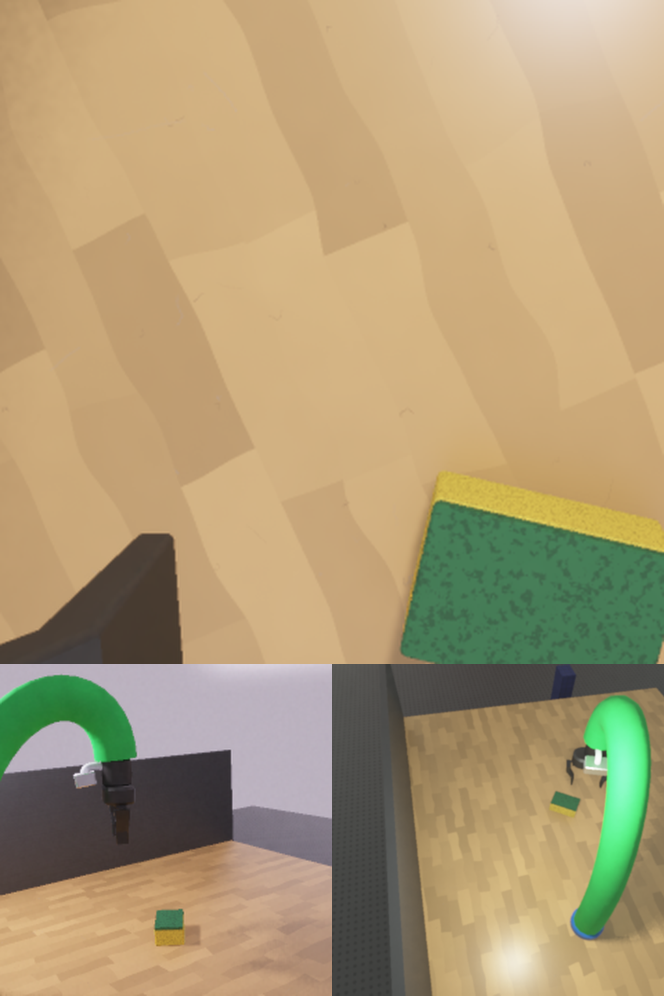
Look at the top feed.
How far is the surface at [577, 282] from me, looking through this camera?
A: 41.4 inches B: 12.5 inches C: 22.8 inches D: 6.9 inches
B
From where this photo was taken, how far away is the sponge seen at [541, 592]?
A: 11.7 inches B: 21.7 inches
A
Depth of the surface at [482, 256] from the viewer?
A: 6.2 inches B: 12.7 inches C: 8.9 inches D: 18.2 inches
B
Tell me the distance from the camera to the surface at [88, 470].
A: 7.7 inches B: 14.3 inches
B
